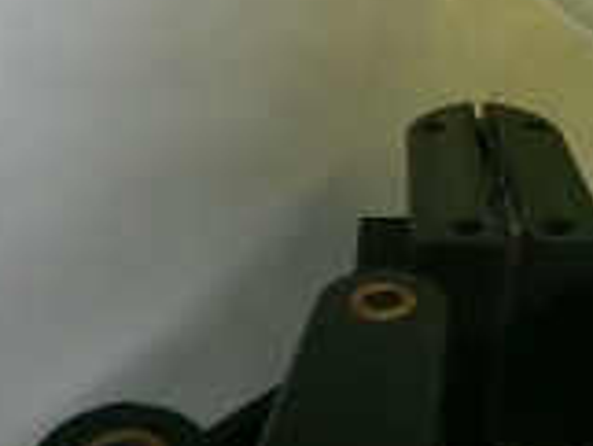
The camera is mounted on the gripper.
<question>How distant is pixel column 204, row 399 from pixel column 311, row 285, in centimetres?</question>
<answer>Around 2.1cm, point to point.</answer>
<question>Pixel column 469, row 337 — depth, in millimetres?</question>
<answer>It's 78mm away.</answer>
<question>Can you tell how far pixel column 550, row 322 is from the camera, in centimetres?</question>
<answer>7.7cm from the camera.</answer>
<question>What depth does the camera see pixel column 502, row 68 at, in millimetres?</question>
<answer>Looks like 124mm.</answer>
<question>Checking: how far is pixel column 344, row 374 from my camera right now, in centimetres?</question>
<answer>I'd estimate 6.3cm.</answer>
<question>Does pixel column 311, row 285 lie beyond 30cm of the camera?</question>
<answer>Nope.</answer>
